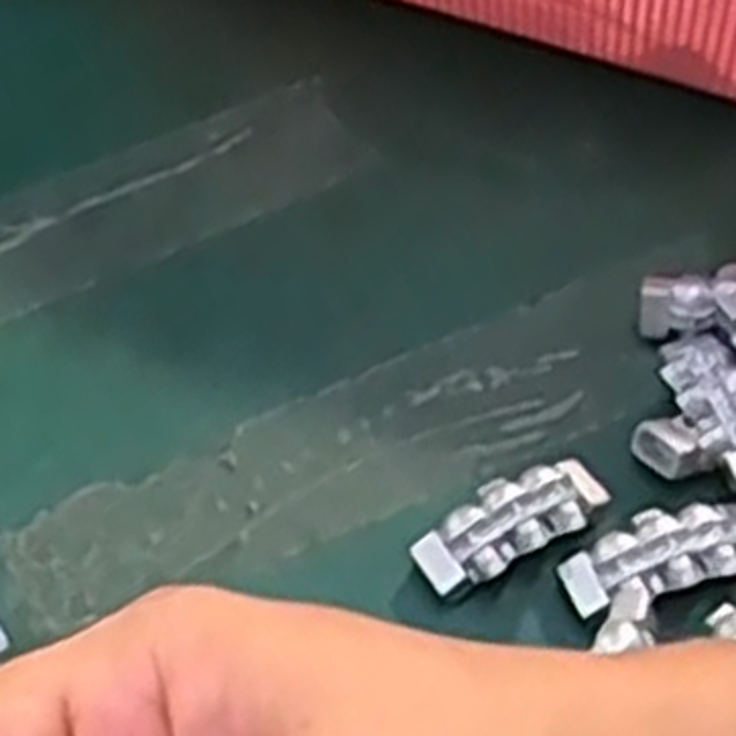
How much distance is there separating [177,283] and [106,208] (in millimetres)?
36

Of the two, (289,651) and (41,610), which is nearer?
(289,651)

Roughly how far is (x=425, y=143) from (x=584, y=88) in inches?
2.18

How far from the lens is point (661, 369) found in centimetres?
38.8

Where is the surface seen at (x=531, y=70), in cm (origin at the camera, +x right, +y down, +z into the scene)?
(5.1, -9.3, 46.6)

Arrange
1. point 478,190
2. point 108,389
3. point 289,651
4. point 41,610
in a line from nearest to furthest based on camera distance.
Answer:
point 289,651 → point 41,610 → point 108,389 → point 478,190

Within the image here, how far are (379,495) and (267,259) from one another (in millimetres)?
82

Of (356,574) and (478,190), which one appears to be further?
(478,190)

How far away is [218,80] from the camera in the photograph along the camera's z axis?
468 mm

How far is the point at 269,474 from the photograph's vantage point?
0.378 meters

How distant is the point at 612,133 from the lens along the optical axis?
0.456 m

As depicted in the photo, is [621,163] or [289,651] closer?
[289,651]

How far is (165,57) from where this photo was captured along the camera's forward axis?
1.569ft

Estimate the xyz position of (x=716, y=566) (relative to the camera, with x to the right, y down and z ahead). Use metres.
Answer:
(0.080, 0.045, 0.353)

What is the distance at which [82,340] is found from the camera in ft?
1.320

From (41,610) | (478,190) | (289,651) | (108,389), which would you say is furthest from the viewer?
(478,190)

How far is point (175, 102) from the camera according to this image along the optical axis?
0.462 m

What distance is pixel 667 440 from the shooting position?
37.2 cm

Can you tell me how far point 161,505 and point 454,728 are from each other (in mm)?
159

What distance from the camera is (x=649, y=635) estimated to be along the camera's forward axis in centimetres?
33.7

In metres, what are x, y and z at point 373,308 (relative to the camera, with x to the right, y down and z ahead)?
(0.001, -0.016, 0.412)

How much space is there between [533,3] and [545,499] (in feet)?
0.557

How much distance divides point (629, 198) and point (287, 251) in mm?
104
